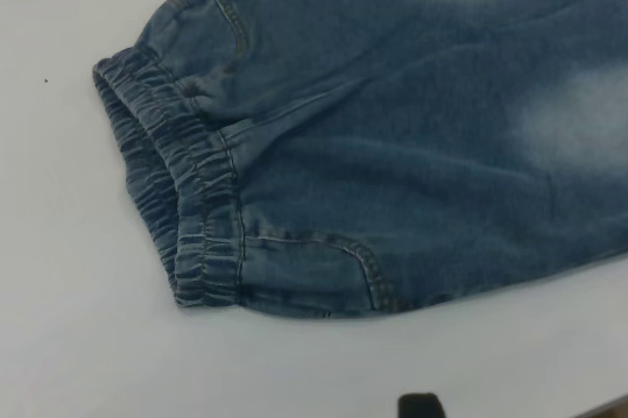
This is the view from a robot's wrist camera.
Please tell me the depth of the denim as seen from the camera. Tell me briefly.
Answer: Depth: 491 mm.
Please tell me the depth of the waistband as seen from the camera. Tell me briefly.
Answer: Depth: 487 mm.
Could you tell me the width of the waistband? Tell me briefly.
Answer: 79 mm wide.
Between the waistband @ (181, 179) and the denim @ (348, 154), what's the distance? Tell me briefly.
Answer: About 116 mm, straight-line.
